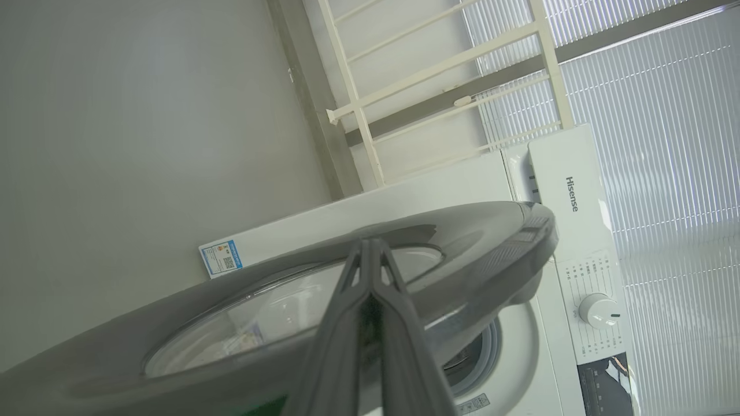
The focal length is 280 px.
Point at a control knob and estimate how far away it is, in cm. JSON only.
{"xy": [595, 308], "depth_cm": 44.8}
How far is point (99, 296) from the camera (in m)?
0.501
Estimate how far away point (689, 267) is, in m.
1.241
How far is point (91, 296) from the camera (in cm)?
48.9
